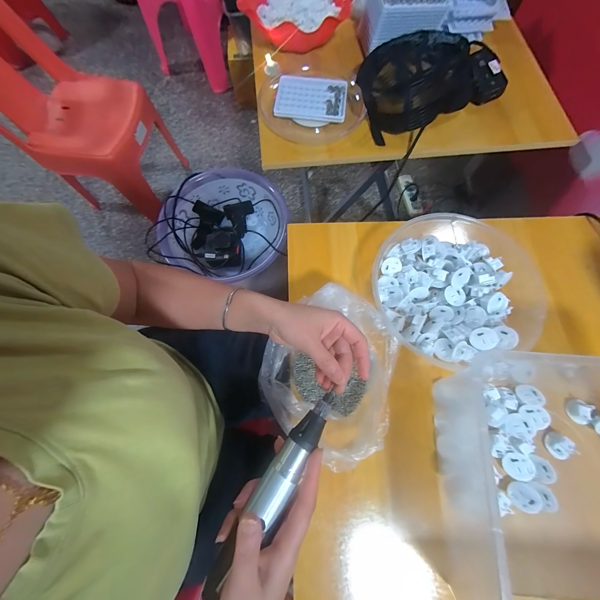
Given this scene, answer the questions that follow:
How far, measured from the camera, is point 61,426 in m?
0.180

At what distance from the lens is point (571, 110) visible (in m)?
0.880

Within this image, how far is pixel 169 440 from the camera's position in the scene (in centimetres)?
22.9

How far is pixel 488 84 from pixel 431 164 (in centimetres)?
77.8

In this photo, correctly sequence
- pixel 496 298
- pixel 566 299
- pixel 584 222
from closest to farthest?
pixel 496 298
pixel 566 299
pixel 584 222

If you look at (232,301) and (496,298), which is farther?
(496,298)

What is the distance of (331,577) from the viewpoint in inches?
12.94

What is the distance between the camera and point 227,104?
140.0cm

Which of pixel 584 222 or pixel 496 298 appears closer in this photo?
pixel 496 298

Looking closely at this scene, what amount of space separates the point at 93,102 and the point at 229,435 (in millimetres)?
1388

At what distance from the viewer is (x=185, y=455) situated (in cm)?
23.6

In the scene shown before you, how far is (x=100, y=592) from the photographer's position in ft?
0.583

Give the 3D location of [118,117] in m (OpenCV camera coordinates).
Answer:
(-0.735, -0.740, 1.051)

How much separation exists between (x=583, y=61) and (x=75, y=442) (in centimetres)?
150.1

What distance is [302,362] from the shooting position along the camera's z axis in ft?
1.267

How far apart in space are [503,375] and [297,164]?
0.497 m

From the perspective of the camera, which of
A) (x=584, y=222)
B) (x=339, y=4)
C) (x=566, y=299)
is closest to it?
(x=566, y=299)

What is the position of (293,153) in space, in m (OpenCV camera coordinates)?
(-0.012, -0.274, 0.487)

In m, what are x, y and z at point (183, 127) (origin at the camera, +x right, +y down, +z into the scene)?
(-0.622, -0.918, 1.384)

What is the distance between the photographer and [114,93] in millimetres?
1014

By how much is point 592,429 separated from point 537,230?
1.127ft

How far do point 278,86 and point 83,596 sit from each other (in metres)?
0.732

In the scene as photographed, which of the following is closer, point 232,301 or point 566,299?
point 232,301
